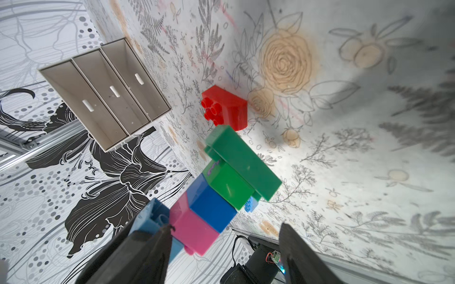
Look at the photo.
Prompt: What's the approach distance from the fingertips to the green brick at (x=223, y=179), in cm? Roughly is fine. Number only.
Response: 3

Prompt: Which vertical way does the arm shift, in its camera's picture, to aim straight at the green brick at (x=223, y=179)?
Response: up

